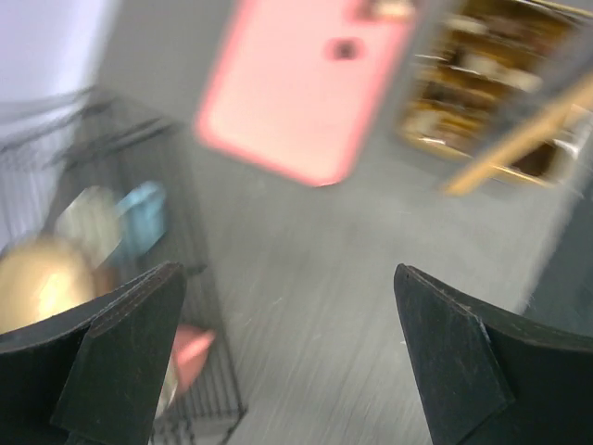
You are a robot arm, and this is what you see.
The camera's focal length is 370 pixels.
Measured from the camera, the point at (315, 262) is 19.8 inches away.
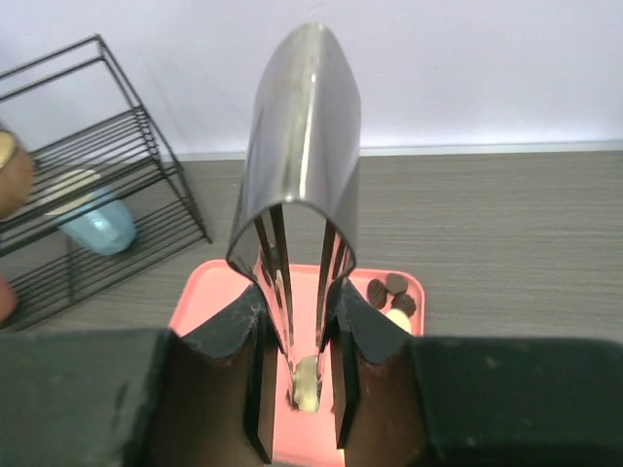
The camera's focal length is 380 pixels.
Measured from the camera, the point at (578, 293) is 16.3 inches away.
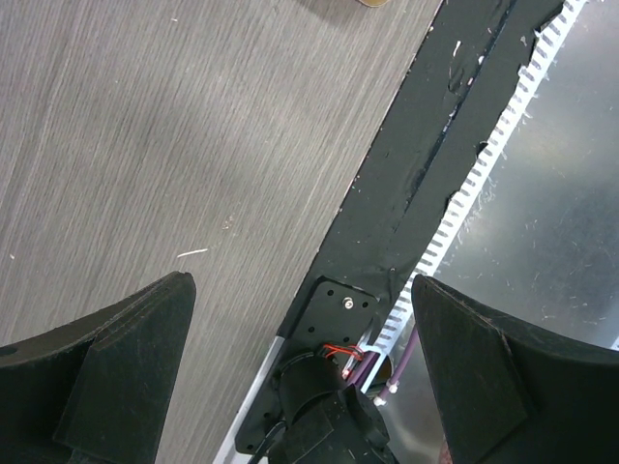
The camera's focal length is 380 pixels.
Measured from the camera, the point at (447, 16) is 12.2 inches away.
